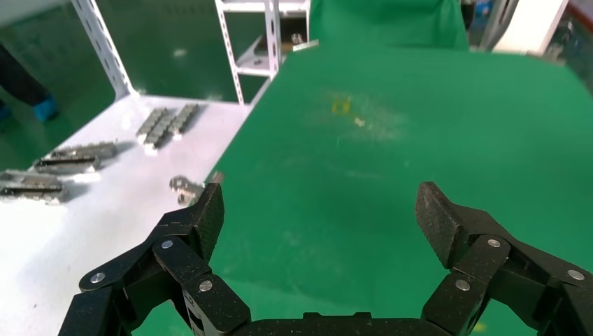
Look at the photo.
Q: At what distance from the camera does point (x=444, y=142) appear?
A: Depth: 48.3 centimetres.
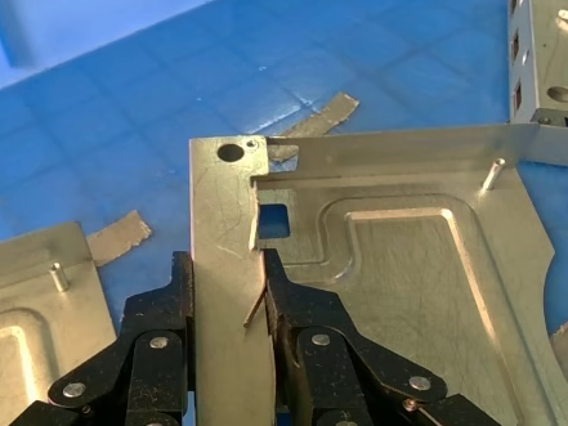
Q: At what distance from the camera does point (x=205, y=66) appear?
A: Depth: 24.8 centimetres.
